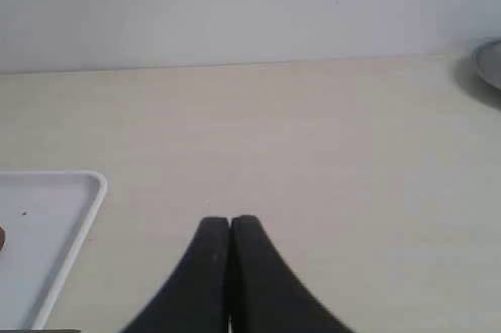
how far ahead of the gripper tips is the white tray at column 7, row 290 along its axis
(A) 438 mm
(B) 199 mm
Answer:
B
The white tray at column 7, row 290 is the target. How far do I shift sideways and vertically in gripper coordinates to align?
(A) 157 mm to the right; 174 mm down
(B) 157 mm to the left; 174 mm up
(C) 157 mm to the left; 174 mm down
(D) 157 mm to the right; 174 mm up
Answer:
C
